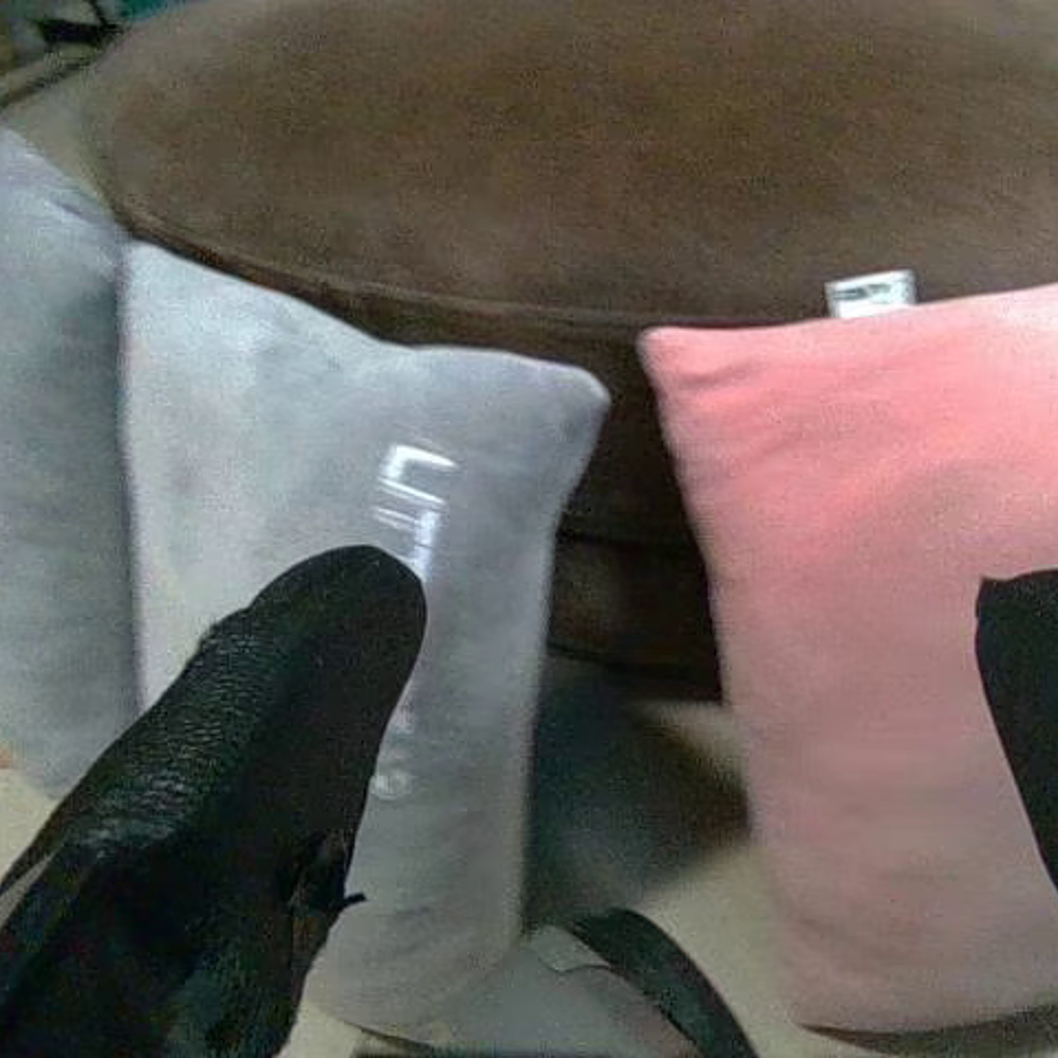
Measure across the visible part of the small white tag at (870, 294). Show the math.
True size ~ 3.4 cm
Endpoints: (828, 302), (915, 286)
Size in the image = sqrt((915 - 828)**2 + (302 - 286)**2) = 88 px
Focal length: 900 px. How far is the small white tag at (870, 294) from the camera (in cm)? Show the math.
Depth = focal length * true size / size in the image = 900 * 3.4 / 88 = 34.8 cm
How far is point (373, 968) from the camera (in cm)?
42.9
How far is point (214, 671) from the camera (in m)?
0.070
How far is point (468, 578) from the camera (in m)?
0.329
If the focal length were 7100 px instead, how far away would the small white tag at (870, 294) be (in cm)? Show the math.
Depth = focal length * true size / size in the image = 7100 * 3.4 / 88 = 274.3 cm
